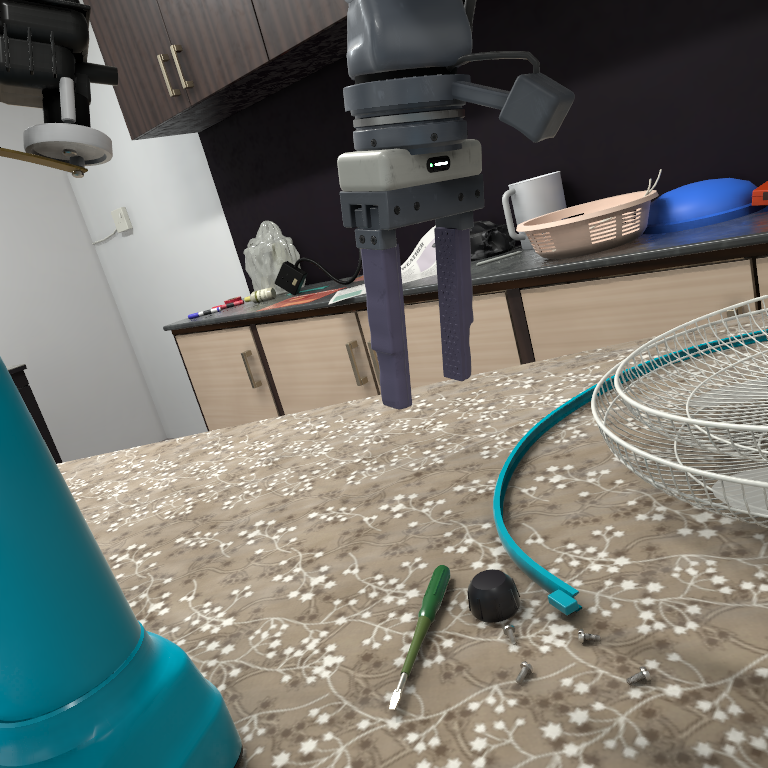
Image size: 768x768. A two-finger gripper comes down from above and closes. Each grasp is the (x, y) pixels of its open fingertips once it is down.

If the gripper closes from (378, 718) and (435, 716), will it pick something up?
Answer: No

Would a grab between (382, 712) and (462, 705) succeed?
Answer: No

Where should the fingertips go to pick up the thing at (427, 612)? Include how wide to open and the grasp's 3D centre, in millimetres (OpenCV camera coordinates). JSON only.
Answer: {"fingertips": [[403, 635], [443, 635]], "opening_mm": 30, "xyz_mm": [27, 174, 453]}

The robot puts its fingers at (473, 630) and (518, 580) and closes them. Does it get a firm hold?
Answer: Yes

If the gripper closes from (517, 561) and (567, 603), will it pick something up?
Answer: No

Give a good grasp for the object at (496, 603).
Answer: [[454, 613], [535, 594]]

